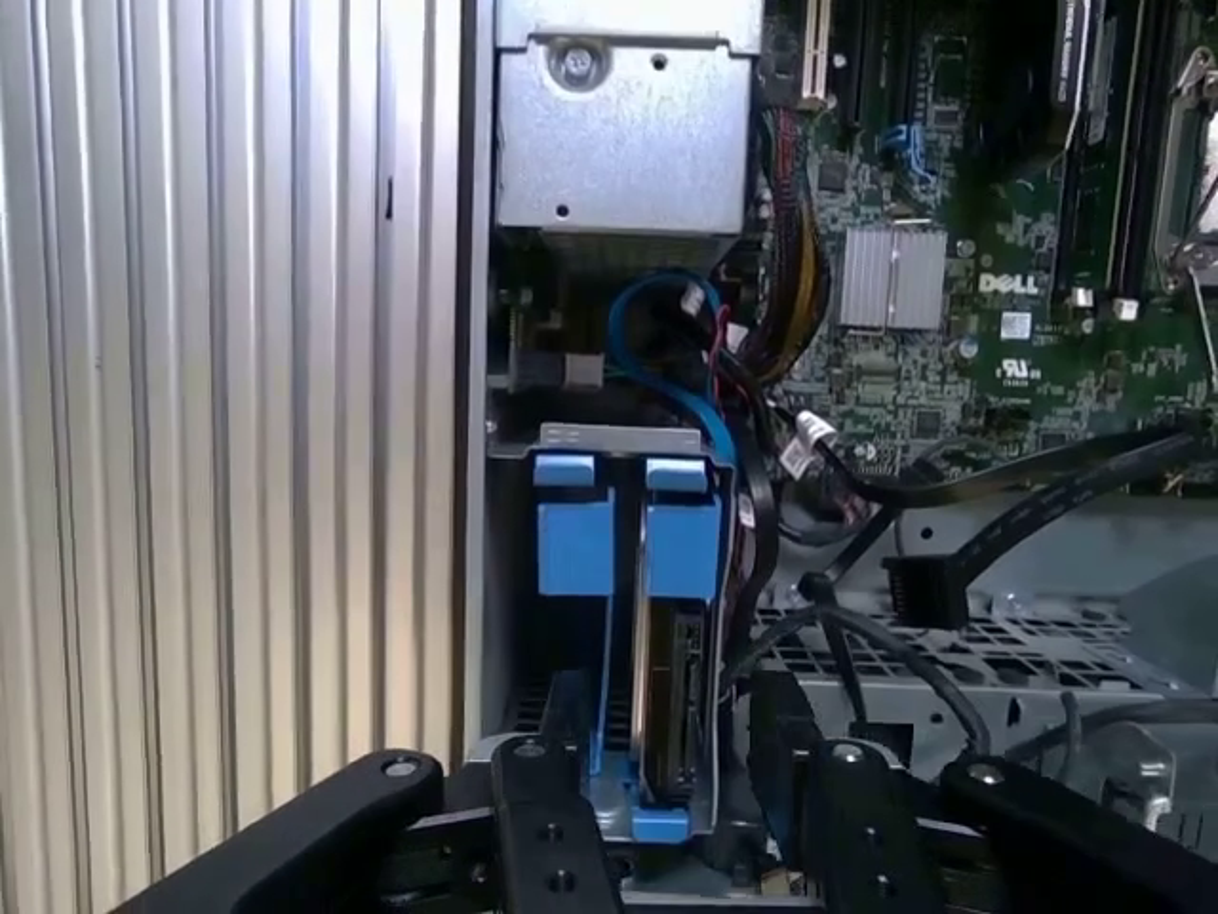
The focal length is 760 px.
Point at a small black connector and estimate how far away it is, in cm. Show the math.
Location: (927, 585)
Endpoints: (891, 593), (965, 593)
Apparent span = 965 - 891 = 74 px
Real span ≈ 1.4 cm
Depth = focal length × real span / apparent span = 760 × 1.4 / 74 = 14.4 cm
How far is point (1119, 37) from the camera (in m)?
0.303
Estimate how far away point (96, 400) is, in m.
0.358
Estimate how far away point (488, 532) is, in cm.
21.0
